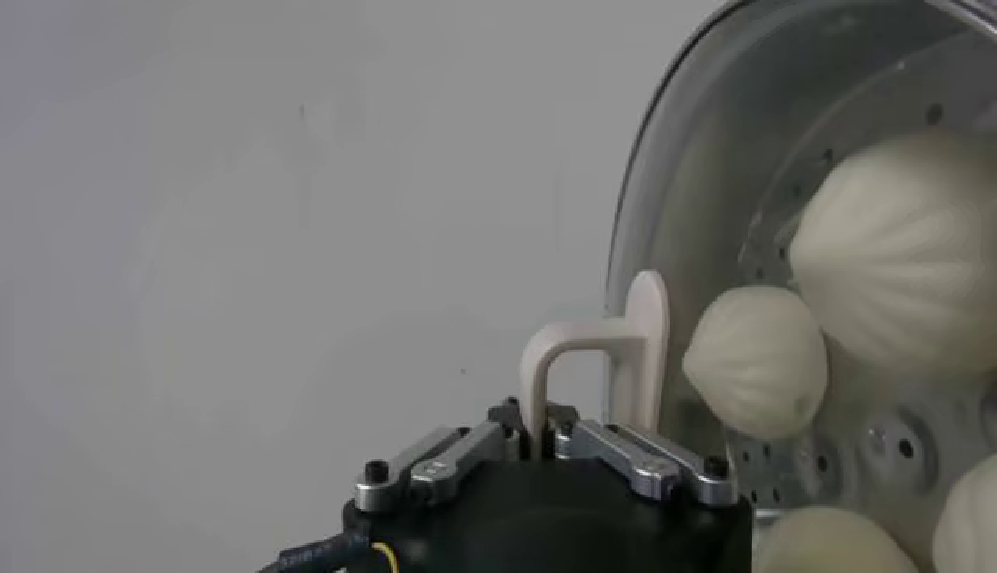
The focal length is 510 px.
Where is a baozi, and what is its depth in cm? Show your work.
Position in the image: (896, 251)
Edges: (892, 140), (892, 371)
Size in the image = 371 − 140 = 231 px
Actual size ≈ 7.3 cm
Distance from the camera = focal length × actual size / size in the image = 510 × 7.3 / 231 = 16.1 cm
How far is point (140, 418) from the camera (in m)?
0.480
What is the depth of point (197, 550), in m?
0.507
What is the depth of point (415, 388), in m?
0.474
